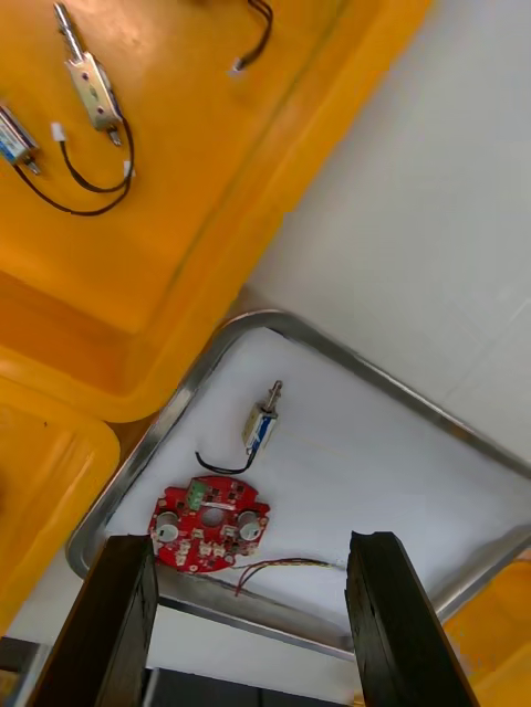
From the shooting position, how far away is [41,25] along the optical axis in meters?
0.203

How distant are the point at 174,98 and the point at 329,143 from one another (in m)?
0.094

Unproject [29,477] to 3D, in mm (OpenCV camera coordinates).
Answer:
(-163, 97, 311)

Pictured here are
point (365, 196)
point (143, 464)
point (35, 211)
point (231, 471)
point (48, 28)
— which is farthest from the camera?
point (231, 471)

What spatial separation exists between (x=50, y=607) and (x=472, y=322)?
418mm

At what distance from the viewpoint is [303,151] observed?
0.600 feet

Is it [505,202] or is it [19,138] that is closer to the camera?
[19,138]

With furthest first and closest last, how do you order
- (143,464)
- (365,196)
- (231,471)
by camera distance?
(231,471) > (143,464) > (365,196)

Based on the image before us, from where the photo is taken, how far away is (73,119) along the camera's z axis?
0.221 metres

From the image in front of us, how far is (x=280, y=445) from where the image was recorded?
329 mm

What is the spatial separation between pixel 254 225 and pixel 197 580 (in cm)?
31.0

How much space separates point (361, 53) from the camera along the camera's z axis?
0.170 meters

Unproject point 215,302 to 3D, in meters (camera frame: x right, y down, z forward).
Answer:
(-0.019, -0.019, 0.206)

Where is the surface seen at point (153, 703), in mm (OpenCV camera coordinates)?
(-156, 555, 660)

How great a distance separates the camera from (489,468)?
0.375m

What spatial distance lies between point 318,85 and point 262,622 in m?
0.409

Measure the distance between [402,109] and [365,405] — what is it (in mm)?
197

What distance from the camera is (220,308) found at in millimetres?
208

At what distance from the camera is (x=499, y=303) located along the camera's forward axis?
31.0 cm

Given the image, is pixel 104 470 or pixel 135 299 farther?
pixel 135 299

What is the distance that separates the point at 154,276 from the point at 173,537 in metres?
0.192

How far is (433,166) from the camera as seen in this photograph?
0.858ft
